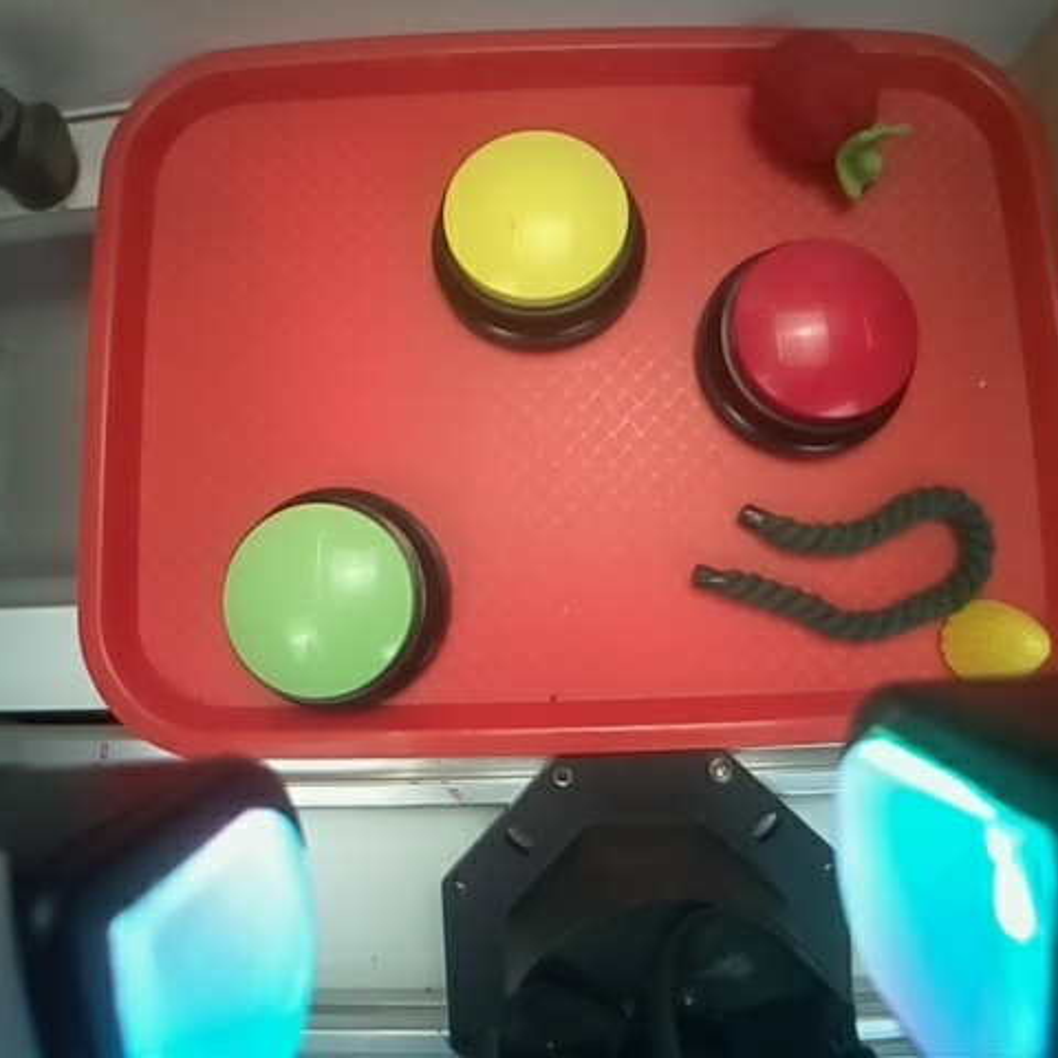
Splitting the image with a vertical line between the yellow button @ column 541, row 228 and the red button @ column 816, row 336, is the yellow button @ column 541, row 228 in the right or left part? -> left
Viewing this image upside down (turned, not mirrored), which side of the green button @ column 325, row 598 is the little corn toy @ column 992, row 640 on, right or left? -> left
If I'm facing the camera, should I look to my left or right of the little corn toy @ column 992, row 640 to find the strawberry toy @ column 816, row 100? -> right
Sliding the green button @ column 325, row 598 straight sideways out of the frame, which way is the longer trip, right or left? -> right
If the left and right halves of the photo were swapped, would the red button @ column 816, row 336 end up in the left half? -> yes
